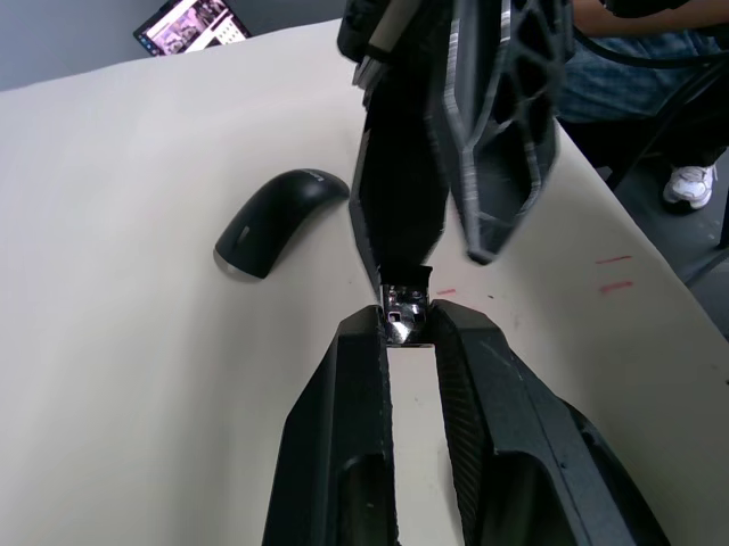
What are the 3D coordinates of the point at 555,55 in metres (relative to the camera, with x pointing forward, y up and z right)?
(0.098, 0.048, 0.041)

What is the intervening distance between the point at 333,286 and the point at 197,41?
3.117 feet

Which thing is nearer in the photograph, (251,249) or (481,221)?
(481,221)

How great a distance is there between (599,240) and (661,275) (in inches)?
1.63

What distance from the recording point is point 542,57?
3.72 inches

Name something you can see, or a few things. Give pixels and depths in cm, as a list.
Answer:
- receiver [399, 313]: 10.5 cm

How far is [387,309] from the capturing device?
105mm

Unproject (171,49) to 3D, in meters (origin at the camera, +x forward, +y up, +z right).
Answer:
(0.952, 0.483, -0.424)

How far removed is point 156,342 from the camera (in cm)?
29.3

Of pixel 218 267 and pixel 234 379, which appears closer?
pixel 234 379

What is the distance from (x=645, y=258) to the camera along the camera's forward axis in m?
0.276

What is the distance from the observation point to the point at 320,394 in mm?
70

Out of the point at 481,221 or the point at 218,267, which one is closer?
the point at 481,221

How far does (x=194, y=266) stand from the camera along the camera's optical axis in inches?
13.15

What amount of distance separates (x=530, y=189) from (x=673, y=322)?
0.224m

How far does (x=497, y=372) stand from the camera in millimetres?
70

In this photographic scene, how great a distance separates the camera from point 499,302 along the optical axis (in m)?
0.271

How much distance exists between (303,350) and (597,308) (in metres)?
0.174
